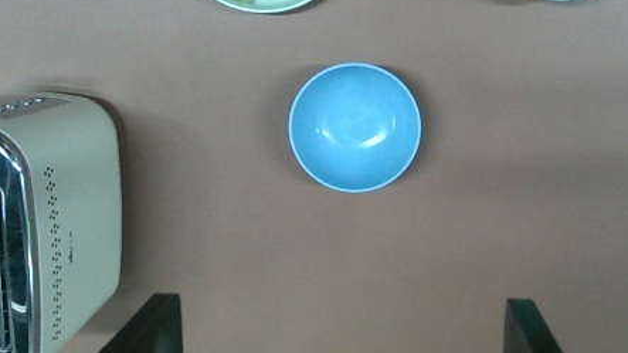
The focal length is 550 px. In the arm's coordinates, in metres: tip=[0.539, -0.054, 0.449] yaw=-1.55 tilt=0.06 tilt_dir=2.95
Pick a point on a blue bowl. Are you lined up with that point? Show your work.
Blue bowl: at (353, 115)
Going straight down, the gripper lands at: (374, 119)
Offset right in the image ≈ -0.023 m
Offset up in the image ≈ 0.004 m
Image right, in the arm's axes = (cos(yaw), sin(yaw)) = (cos(-1.55), sin(-1.55)) = (0.021, -1.000)
Image up, in the arm's axes = (-sin(yaw), cos(yaw)) = (1.000, 0.021)
Move = offset right × image right + offset up × image up = -0.023 × (0.021, -1.000) + 0.004 × (1.000, 0.021) = (0.004, 0.023) m
Target = tip + move = (0.539, -0.054) + (0.004, 0.023) = (0.543, -0.031) m
Length of the move = √(0.004² + 0.023²) = 0.023 m
Lined up (within 0.02 m)? 0.023 ≥ 0.02, so no
